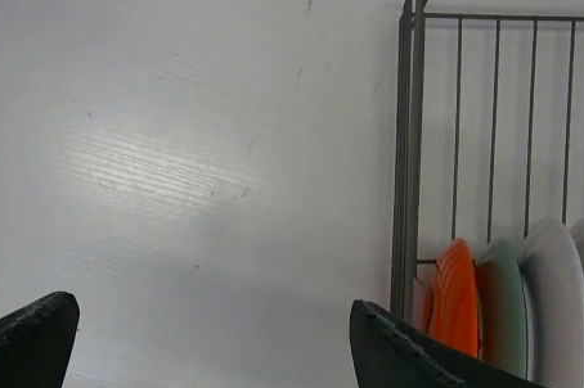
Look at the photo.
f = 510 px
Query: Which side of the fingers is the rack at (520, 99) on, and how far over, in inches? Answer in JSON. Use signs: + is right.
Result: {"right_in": 9.5}
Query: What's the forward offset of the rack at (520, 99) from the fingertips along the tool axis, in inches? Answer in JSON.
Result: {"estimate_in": 10.9}
